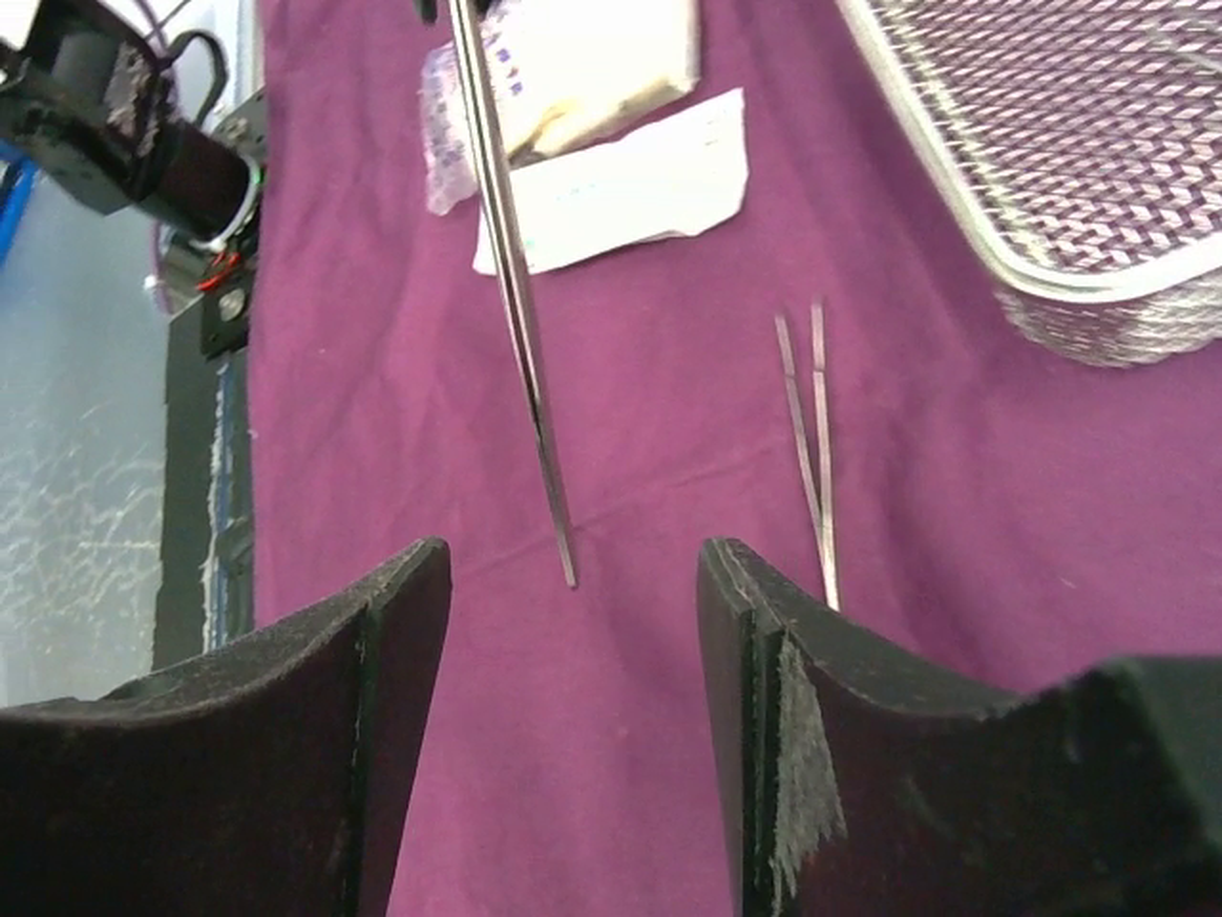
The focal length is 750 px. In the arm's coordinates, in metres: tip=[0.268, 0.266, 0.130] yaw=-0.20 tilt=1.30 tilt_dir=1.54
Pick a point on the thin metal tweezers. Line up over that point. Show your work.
Thin metal tweezers: pixel (816, 495)
Where the gripper would land: (753, 628)
Offset right in the image ≈ 0.025 m
Offset up in the image ≈ 0.040 m
Image right, in the arm's axes = (cos(yaw), sin(yaw)) = (cos(-0.20), sin(-0.20)) = (0.980, -0.199)
Image up, in the arm's axes = (-sin(yaw), cos(yaw)) = (0.199, 0.980)
Move = offset right · image right + offset up · image up = 0.025 · (0.980, -0.199) + 0.040 · (0.199, 0.980) = (0.032, 0.034) m
Goal = tip + move = (0.268, 0.266) + (0.032, 0.034) = (0.300, 0.300) m
Distance to move = √(0.032² + 0.034²) = 0.047 m
Lined up to begin with (within 0.02 m)? 0.047 ≥ 0.02, so no
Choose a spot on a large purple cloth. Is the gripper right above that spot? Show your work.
Large purple cloth: pixel (1028, 497)
Where the gripper would land: (753, 628)
Offset right in the image ≈ 0.084 m
Offset up in the image ≈ 0.029 m
Image right, in the arm's axes = (cos(yaw), sin(yaw)) = (cos(-0.20), sin(-0.20)) = (0.980, -0.199)
Image up, in the arm's axes = (-sin(yaw), cos(yaw)) = (0.199, 0.980)
Move = offset right · image right + offset up · image up = 0.084 · (0.980, -0.199) + 0.029 · (0.199, 0.980) = (0.088, 0.012) m
Goal = tip + move = (0.268, 0.266) + (0.088, 0.012) = (0.356, 0.278) m
Distance to move = √(0.088² + 0.012²) = 0.089 m
Lined up (within 0.02 m)? 0.089 ≥ 0.02, so no
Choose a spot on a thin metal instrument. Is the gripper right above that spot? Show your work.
Thin metal instrument: pixel (816, 310)
Where the gripper would land: (753, 628)
Offset right in the image ≈ 0.032 m
Offset up in the image ≈ 0.104 m
Image right, in the arm's axes = (cos(yaw), sin(yaw)) = (cos(-0.20), sin(-0.20)) = (0.980, -0.199)
Image up, in the arm's axes = (-sin(yaw), cos(yaw)) = (0.199, 0.980)
Move = offset right · image right + offset up · image up = 0.032 · (0.980, -0.199) + 0.104 · (0.199, 0.980) = (0.052, 0.096) m
Goal = tip + move = (0.268, 0.266) + (0.052, 0.096) = (0.320, 0.362) m
Distance to move = √(0.052² + 0.096²) = 0.109 m
Lined up (within 0.02 m)? 0.109 ≥ 0.02, so no
